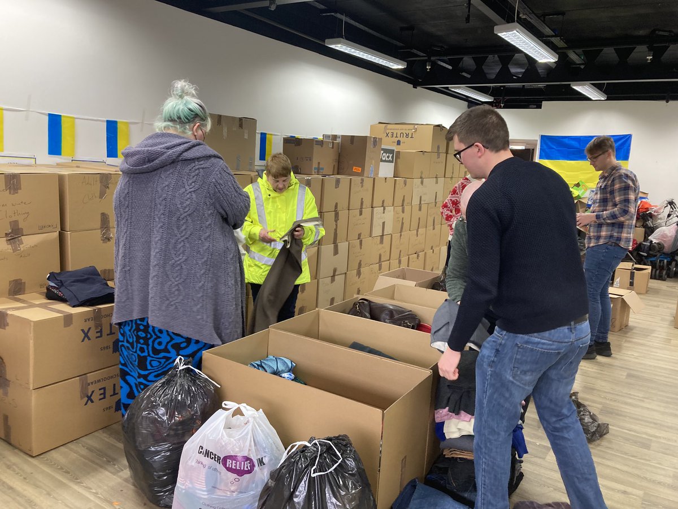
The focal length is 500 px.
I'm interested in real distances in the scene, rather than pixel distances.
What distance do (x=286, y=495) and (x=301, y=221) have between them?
1674mm

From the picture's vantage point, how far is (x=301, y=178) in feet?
13.1

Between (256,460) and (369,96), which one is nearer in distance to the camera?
(256,460)

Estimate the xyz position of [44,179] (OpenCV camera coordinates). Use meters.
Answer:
(-1.37, -0.35, 2.34)

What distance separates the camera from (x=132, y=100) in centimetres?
385

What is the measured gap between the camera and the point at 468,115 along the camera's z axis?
5.04ft

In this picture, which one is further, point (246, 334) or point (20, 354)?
point (246, 334)

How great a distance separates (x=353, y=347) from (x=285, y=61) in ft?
12.9

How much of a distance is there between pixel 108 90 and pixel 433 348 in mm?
3042

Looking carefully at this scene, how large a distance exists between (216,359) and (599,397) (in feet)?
7.95

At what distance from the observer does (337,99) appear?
6094mm

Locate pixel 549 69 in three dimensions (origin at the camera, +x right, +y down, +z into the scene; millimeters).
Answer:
(3310, -2910, 7906)

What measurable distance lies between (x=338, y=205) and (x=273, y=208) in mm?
1557

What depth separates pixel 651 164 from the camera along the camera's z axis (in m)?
8.73

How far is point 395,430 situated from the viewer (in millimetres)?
1560

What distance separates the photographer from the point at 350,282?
15.9ft

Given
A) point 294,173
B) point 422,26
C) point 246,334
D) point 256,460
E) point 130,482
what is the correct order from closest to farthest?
point 256,460
point 130,482
point 246,334
point 294,173
point 422,26

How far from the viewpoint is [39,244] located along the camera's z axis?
7.76ft

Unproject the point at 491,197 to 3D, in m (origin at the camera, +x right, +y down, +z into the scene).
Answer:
(0.42, -0.16, 1.38)

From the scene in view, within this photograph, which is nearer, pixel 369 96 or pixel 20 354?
pixel 20 354

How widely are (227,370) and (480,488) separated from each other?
0.93 m

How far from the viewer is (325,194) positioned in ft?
14.0

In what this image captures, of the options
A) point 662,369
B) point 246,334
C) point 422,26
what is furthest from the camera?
point 422,26
